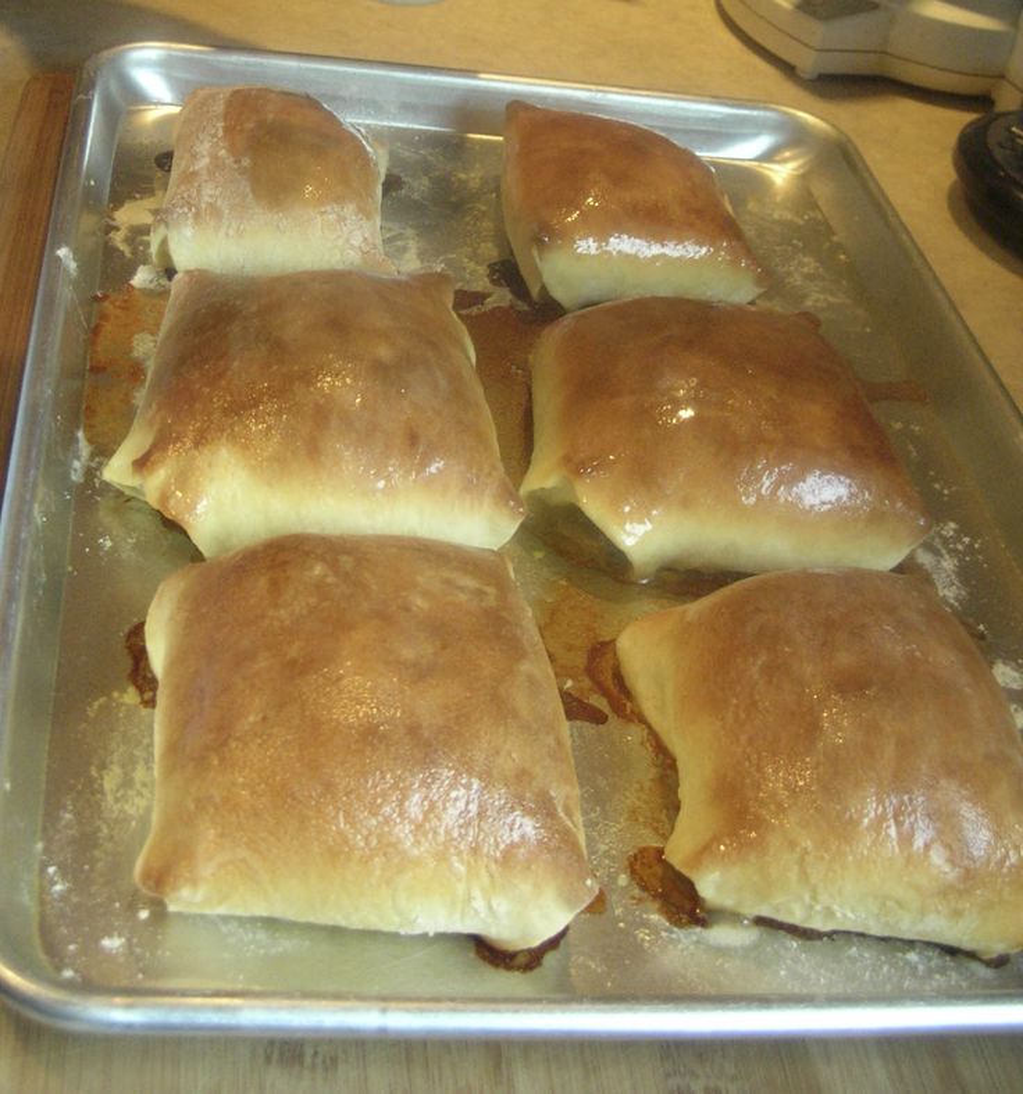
Quick check: width of the baked bread roll at [362, 744]? In millimetres, please. A rough figure will do.
about 115mm
What's the depth to the baked bread roll at [362, 744]? In millimetres, please. A rough figure will do.
about 438mm
